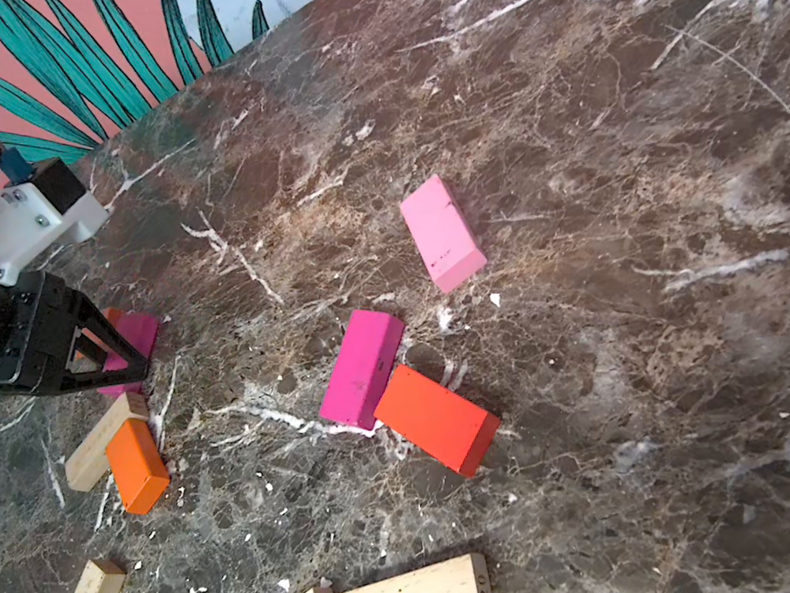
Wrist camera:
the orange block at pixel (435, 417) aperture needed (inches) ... 1.1
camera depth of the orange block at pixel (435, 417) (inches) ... 10.1
